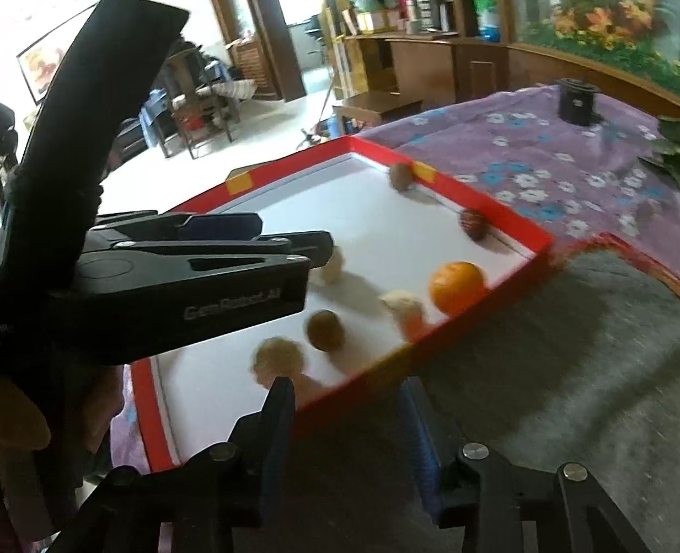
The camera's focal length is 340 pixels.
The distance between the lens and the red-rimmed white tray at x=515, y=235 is 8.4 inches.
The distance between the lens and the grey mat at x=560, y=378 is 5.9 inches.
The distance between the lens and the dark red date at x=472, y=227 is 9.0 inches.
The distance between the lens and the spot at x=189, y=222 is 6.5 inches.
